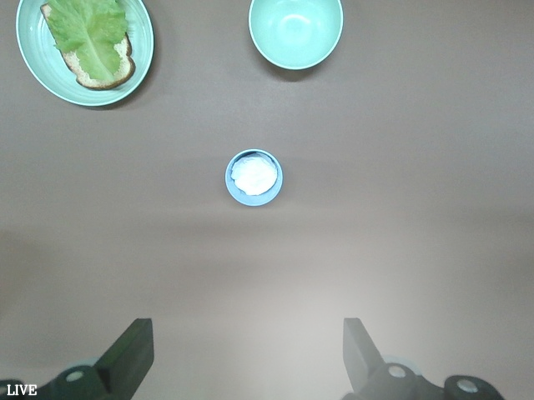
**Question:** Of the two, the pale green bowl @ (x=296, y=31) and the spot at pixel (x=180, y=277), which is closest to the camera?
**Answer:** The pale green bowl @ (x=296, y=31).

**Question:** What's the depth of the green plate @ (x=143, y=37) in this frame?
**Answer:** 0.497 m.

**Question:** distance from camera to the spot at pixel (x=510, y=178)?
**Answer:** 0.564 m.

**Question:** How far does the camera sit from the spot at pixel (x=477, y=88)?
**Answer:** 0.535 m.

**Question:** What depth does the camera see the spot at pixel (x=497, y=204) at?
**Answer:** 0.571 m.

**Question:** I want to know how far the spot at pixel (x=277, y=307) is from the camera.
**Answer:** 0.593 m.

